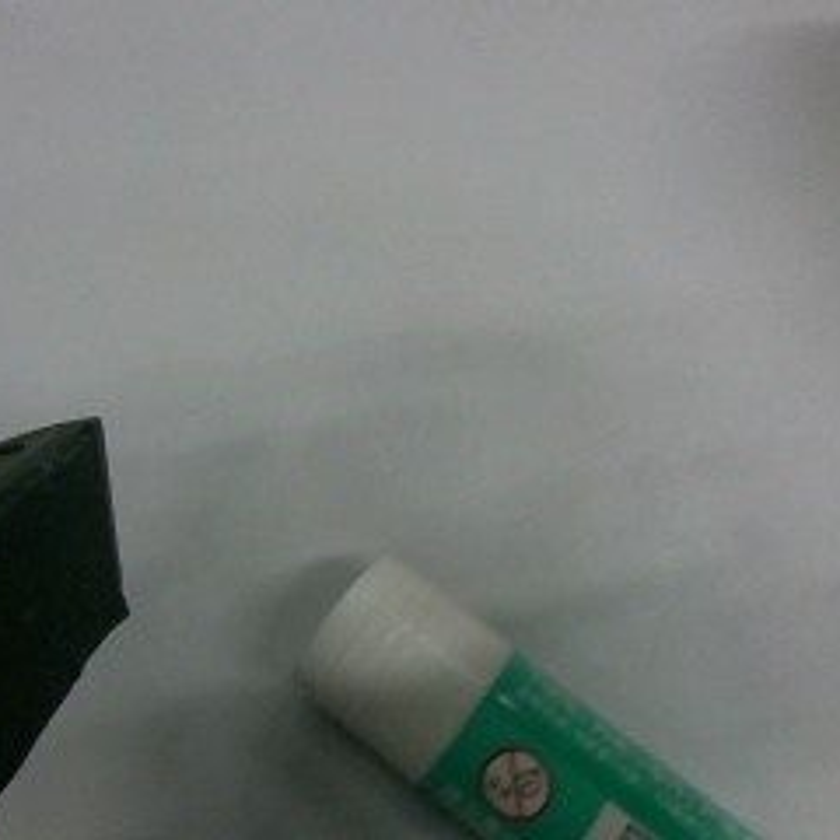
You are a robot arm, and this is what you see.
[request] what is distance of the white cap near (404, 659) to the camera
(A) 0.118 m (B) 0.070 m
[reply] (A)
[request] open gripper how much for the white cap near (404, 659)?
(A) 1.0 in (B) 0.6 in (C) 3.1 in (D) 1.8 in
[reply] (A)
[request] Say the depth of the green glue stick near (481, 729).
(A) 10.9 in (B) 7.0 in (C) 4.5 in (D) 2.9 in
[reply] (C)
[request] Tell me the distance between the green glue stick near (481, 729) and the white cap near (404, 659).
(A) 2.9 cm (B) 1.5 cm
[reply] (B)
